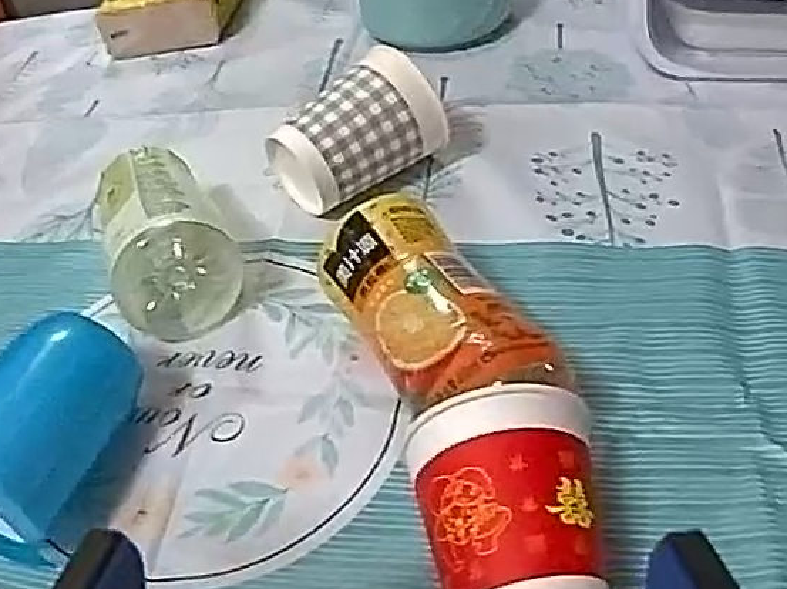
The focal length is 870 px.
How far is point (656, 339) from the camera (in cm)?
38.9
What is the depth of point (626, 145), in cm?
50.3
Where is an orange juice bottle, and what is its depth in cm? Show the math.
Pixel: (443, 330)
Edges: (387, 371), (483, 279)
Size in pixels = sqrt((483 - 387)**2 + (371 - 279)**2) = 133 px
Actual size ~ 5.3 cm
Distance = focal length * actual size / size in pixels = 870 * 5.3 / 133 = 34.7 cm
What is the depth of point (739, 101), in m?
0.527
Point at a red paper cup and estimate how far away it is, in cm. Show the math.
Pixel: (505, 491)
Edges: (429, 541), (593, 500)
Size in pixels = sqrt((593 - 429)**2 + (541 - 500)**2) = 169 px
Actual size ~ 5.6 cm
Distance = focal length * actual size / size in pixels = 870 * 5.6 / 169 = 28.8 cm
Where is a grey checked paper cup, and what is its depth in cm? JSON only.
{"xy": [379, 118], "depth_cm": 46.1}
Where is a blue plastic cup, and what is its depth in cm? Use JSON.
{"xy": [32, 427], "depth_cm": 32.9}
